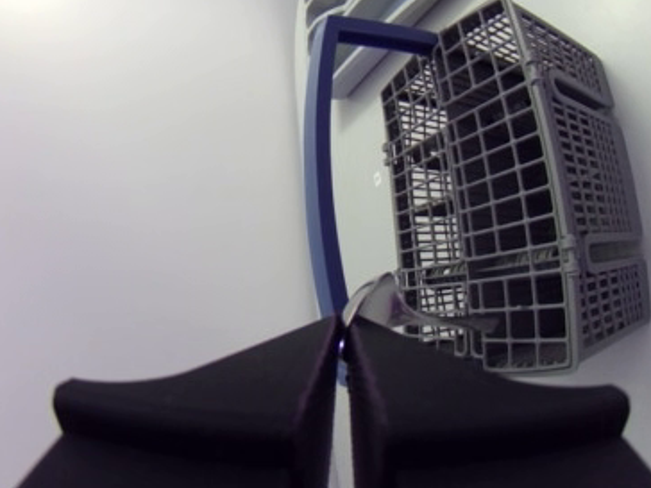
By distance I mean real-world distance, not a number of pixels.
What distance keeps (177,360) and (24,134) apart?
0.521m

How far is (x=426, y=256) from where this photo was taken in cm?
28.9

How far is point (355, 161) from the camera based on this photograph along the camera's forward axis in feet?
1.998

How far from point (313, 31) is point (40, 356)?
0.727m

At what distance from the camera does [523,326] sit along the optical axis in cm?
19.6

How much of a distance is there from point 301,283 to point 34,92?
681 mm

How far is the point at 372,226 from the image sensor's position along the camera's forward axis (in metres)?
0.565

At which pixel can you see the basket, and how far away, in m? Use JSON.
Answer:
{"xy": [519, 195], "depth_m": 0.197}

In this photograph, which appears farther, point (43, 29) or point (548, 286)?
point (43, 29)

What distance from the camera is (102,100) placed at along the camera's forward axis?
27.17 inches

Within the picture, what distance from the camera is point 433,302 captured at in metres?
0.268

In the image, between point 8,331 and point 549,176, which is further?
point 8,331

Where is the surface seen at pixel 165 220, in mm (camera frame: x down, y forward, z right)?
(-39, 694, -290)

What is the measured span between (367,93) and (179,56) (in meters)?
0.478

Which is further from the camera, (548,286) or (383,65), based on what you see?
(383,65)

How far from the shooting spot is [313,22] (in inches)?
25.36

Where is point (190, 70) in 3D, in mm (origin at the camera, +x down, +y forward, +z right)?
(-371, 787, -297)

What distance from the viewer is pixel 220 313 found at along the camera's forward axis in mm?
694
